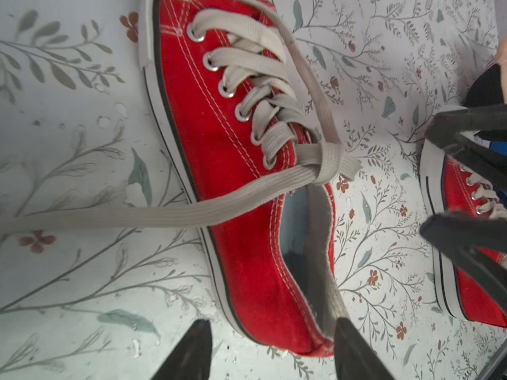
The shoe located at [456, 190] lies ahead of the gripper tips, along the gripper axis, by 21.1 cm.
Seen from the wrist camera, the shoe located at [456, 190] is offset from the fingertips by 21.7 cm to the right.
